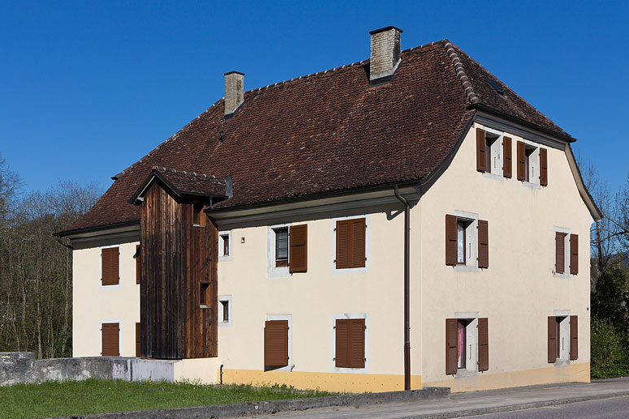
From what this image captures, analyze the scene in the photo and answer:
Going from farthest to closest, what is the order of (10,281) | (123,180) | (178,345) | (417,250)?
(10,281) > (123,180) > (178,345) > (417,250)

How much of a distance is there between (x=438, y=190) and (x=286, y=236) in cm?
488

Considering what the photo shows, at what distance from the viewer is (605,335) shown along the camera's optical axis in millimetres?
29118

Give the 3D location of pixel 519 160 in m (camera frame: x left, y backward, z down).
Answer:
(-5.81, -23.56, -1.38)

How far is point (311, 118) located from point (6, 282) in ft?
64.6

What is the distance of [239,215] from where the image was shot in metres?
24.0

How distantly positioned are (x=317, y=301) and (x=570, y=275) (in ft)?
28.1

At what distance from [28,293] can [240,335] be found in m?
18.1

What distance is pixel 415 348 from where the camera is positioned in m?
19.8

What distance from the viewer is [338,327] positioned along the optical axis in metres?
21.4

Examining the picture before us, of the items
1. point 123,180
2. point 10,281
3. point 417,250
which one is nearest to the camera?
point 417,250

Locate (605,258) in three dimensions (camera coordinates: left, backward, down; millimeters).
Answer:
(-16892, -48102, 2823)

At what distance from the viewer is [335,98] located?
26.0m

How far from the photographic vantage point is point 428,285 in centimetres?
2005

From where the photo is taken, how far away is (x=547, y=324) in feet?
79.4

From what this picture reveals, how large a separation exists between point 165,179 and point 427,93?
25.8 ft

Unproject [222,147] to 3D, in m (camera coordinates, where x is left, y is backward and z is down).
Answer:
(3.12, -28.13, -2.13)

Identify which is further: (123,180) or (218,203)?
(123,180)

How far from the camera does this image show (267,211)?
23165 millimetres

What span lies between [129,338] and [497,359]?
40.6 feet

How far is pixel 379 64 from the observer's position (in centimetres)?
2517

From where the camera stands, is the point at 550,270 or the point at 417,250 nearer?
the point at 417,250
